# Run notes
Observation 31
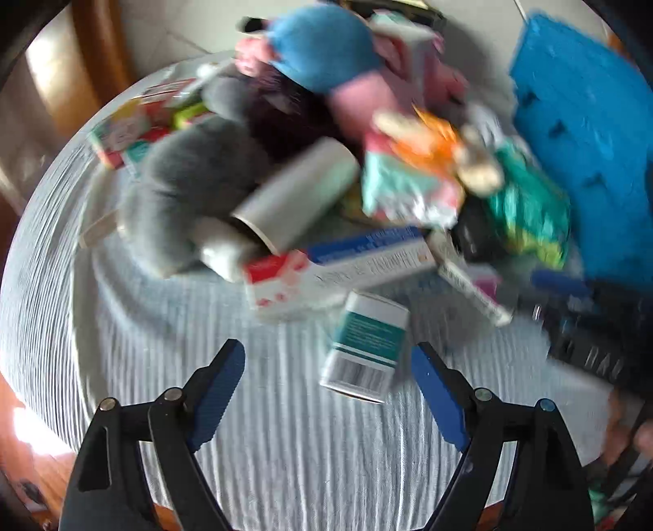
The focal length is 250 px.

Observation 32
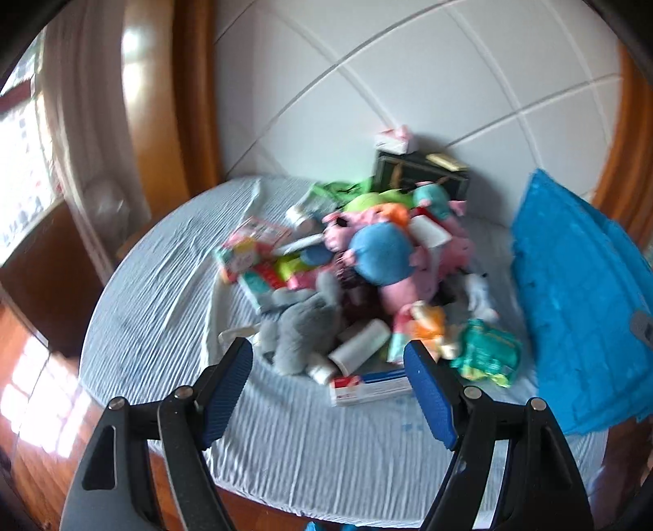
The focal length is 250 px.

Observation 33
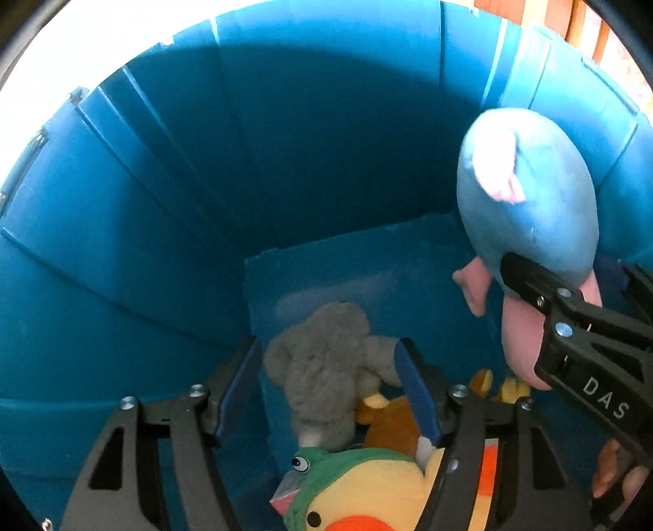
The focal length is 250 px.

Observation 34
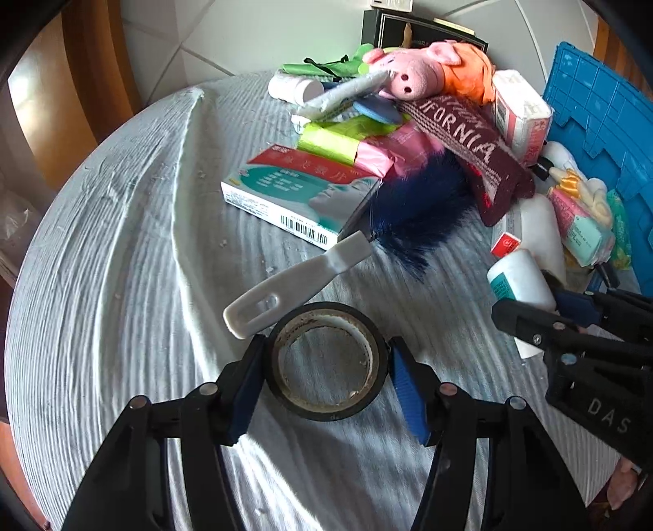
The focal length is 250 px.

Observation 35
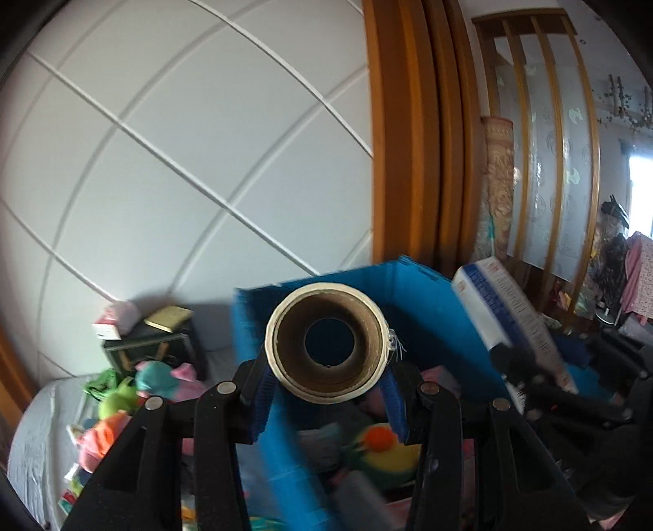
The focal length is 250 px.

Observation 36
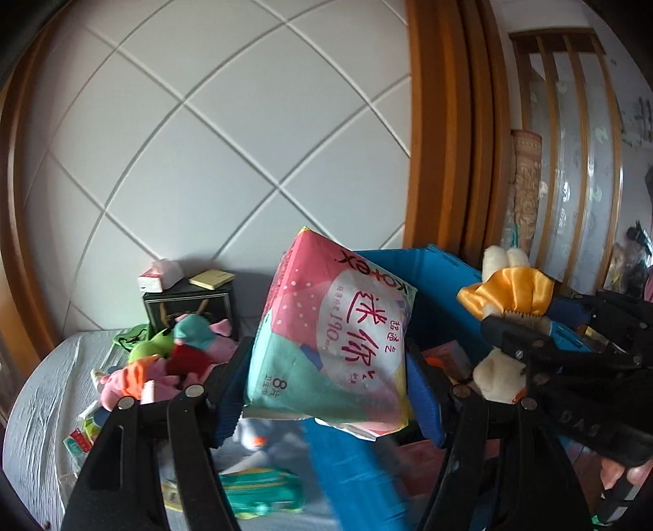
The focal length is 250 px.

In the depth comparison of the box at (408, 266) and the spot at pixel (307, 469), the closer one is the spot at pixel (307, 469).
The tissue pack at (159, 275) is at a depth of 0.59 m.
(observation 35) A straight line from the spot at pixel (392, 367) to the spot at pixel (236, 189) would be 0.64 m long.
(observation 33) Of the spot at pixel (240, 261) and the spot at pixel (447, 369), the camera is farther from the spot at pixel (240, 261).
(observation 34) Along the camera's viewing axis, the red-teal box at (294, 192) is 0.17 m out.
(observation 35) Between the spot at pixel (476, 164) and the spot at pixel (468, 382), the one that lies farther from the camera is the spot at pixel (476, 164).
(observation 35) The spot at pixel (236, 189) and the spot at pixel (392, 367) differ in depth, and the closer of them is the spot at pixel (392, 367).
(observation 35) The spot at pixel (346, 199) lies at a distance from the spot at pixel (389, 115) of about 0.30 m.
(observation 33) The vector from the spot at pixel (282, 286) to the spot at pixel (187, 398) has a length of 0.22 m.
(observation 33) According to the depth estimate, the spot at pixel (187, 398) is 0.07 m from the camera.
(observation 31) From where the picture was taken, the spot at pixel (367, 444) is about 0.14 m away.
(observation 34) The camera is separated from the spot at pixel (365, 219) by 0.17 m.
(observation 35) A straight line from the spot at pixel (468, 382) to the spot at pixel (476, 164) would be 0.79 m long.
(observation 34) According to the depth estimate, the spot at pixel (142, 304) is 0.14 m from the camera.
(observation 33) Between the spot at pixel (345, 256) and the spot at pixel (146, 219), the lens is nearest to the spot at pixel (146, 219).
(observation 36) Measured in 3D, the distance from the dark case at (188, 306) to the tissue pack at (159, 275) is 0.12 m.
